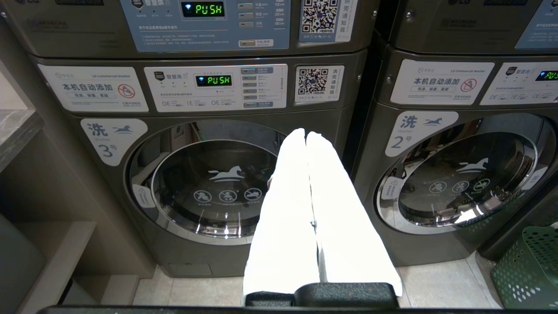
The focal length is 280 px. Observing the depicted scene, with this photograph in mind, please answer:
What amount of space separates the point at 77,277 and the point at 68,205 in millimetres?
516

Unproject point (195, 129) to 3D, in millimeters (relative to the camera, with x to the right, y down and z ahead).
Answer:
(-198, -72, 670)

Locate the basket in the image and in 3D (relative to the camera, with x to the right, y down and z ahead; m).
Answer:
(530, 266), at (0.888, 0.376, 1.020)

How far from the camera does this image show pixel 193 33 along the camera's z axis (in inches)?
19.93

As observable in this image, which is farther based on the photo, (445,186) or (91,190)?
(445,186)

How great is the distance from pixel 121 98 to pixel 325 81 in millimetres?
424

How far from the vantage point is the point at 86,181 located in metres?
0.78

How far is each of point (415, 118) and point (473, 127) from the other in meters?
0.17

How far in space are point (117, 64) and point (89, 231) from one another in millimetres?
628

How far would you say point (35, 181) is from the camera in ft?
2.55

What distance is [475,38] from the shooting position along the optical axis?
552mm

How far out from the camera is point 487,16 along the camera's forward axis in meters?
0.52

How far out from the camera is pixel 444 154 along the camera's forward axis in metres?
0.80

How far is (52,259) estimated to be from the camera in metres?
0.85

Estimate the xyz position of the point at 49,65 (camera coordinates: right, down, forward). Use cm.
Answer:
(-43.8, -17.9, 54.1)

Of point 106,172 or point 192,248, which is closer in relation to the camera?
point 106,172

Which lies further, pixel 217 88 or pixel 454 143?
pixel 454 143

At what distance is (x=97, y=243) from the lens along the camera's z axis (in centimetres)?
101.2
